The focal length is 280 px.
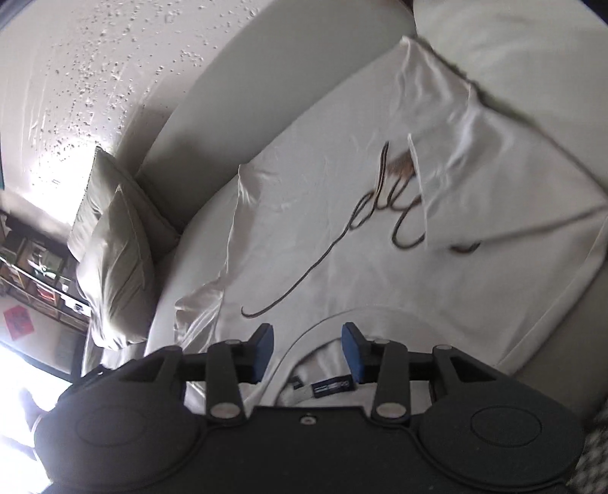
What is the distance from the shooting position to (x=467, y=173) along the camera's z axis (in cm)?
18.5

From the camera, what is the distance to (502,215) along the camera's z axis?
15.3 centimetres

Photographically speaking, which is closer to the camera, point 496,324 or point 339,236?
point 496,324

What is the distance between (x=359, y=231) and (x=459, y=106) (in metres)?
0.17

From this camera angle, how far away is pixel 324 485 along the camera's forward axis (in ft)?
0.12

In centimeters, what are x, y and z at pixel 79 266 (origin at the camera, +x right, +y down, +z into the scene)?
(-109.9, 1.3, 101.6)

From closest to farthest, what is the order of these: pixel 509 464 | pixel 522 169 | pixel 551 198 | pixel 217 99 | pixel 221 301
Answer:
pixel 509 464 → pixel 551 198 → pixel 522 169 → pixel 221 301 → pixel 217 99

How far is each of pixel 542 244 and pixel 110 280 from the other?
94.9 cm

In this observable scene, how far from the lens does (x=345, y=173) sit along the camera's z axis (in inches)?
12.29

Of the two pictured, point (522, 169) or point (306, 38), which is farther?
point (306, 38)

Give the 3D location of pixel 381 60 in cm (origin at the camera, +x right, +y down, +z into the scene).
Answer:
(12.2, -35.8, 39.8)

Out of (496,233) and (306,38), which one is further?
(306,38)

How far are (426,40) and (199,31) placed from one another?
55.9cm

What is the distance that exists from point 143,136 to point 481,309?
3.398ft

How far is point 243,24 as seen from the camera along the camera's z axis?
50.2cm

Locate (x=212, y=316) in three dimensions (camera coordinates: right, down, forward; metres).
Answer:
(-0.138, 0.074, 0.375)

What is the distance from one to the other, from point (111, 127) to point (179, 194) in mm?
395

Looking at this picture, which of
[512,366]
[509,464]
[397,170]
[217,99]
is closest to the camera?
[509,464]

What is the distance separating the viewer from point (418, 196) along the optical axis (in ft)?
0.69

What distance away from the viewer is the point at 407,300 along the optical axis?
0.572ft

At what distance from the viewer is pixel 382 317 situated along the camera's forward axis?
18.0 centimetres

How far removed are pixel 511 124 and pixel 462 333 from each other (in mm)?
180

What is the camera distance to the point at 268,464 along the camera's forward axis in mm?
42
